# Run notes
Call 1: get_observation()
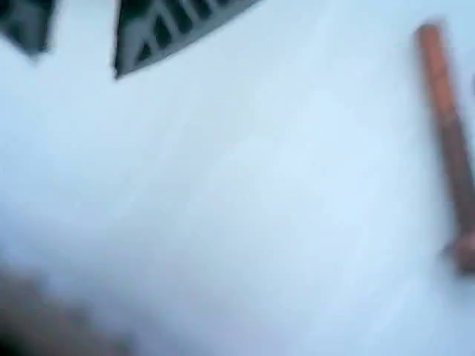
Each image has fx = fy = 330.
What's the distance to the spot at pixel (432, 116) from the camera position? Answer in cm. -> 24.5 cm.
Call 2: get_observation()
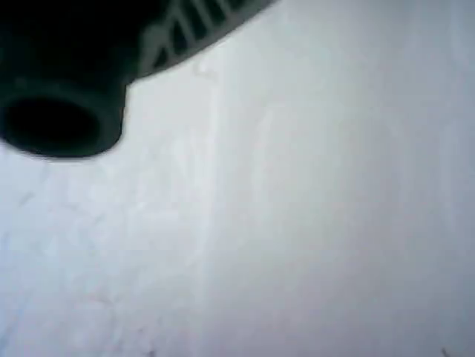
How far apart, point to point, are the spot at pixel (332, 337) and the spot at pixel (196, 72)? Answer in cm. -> 22.7 cm.
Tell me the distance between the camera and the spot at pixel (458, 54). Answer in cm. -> 23.7 cm.
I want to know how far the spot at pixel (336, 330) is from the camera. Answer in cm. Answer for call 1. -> 23.2 cm.
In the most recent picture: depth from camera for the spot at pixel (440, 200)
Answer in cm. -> 25.1 cm.
